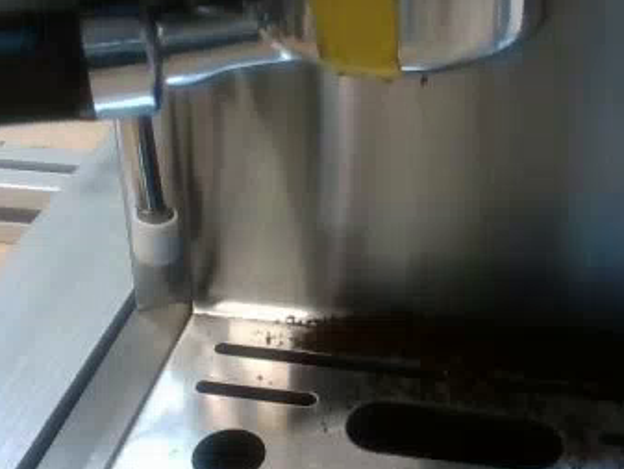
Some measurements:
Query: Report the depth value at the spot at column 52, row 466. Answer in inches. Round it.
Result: 12
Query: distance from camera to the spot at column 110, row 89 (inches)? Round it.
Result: 8
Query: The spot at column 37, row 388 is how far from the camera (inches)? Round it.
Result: 13
